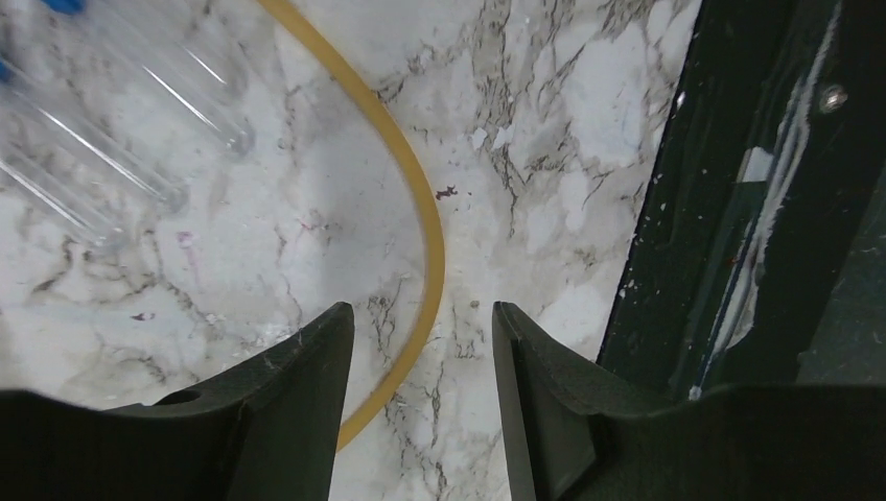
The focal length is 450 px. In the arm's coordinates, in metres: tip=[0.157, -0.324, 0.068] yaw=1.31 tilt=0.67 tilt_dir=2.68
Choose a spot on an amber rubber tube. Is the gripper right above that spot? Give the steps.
Amber rubber tube: pixel (435, 276)
Spot straight below the gripper: (410, 273)
Offset right in the image ≈ 0.011 m
Offset up in the image ≈ -0.001 m
Image right, in the arm's axes = (cos(yaw), sin(yaw)) = (cos(1.31), sin(1.31)) = (0.258, 0.966)
Image up, in the arm's axes = (-sin(yaw), cos(yaw)) = (-0.966, 0.258)
Move = offset right * image right + offset up * image up = 0.011 * (0.258, 0.966) + (-0.001) * (-0.966, 0.258) = (0.004, 0.010) m
Target = tip + move = (0.157, -0.324) + (0.004, 0.010) = (0.161, -0.314) m
Length of the move = sqrt(0.004^2 + 0.010^2) = 0.011 m
Lined up (within 0.02 m)? 0.011 < 0.02, so yes
